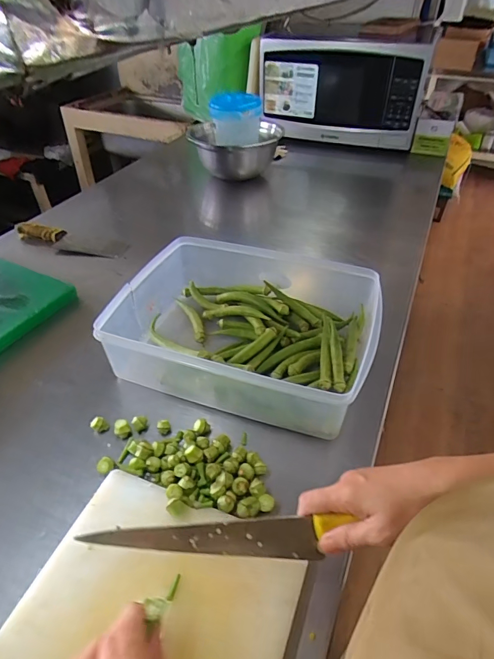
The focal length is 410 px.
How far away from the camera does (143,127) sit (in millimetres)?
1691

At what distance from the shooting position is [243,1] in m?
0.26

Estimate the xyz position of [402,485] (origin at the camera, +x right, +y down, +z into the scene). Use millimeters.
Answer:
(135, 135, 352)

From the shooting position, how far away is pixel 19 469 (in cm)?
50.7

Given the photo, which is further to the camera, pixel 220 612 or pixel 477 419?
pixel 477 419

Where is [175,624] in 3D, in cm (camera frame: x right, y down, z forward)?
(-6.6, 27.5, 37.8)

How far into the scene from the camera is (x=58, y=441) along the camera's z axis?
0.54 meters

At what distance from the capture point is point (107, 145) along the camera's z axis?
1.92m

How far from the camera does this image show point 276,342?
63.8cm

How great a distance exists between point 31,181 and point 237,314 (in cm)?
173.8

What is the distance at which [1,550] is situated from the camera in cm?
43.8

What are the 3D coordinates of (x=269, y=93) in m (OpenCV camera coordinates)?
(0.079, -0.814, 1.400)

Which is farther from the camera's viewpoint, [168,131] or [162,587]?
[168,131]

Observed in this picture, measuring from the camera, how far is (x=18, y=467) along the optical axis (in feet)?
1.67

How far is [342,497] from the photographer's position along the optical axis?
0.36 m

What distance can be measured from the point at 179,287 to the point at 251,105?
629 mm

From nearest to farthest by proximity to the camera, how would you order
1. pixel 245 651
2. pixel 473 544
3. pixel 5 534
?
pixel 473 544
pixel 245 651
pixel 5 534

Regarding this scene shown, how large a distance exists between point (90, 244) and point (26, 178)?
1.31 m

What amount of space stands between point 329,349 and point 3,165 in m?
2.04

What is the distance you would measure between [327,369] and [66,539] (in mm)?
389

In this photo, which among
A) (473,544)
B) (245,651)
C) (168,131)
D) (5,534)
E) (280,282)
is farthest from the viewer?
(168,131)

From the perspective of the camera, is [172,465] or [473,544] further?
[172,465]

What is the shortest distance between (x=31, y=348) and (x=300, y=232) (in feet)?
3.42
